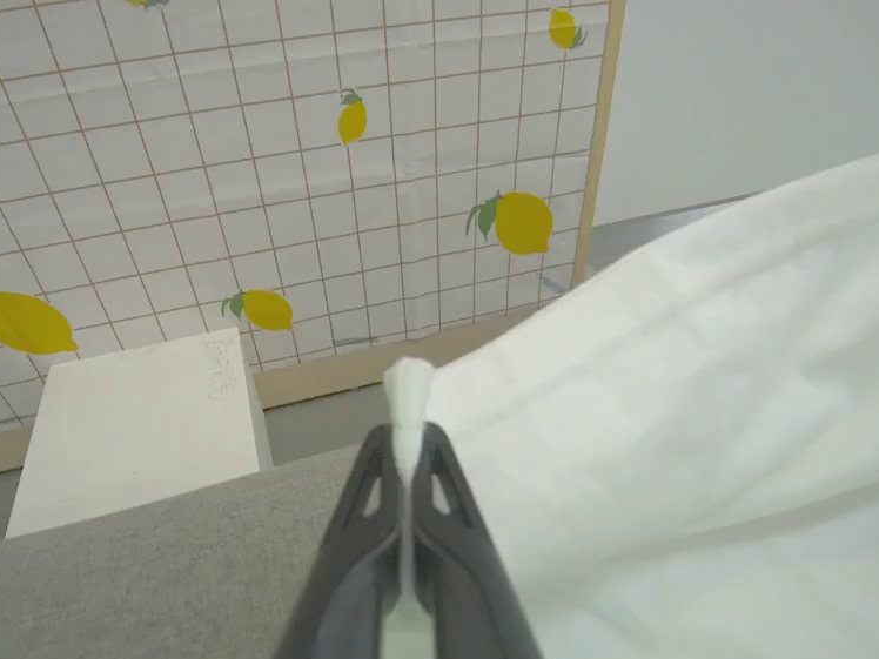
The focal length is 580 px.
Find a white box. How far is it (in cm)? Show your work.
Location: (141, 428)
Edges: (27, 452), (257, 398)
Apparent size = √((257 - 27)² + (452 - 398)²) = 236 px
Actual size ≈ 23.4 cm
Distance from the camera = focal length · actual size / apparent size = 580 · 23.4 / 236 = 57.5 cm
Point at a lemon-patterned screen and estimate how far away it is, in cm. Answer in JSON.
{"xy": [106, 177], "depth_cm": 57.3}
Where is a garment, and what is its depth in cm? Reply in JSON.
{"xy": [811, 469], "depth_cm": 17.5}
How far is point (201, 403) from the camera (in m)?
0.616
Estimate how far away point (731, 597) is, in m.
0.164
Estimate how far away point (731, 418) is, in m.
0.162
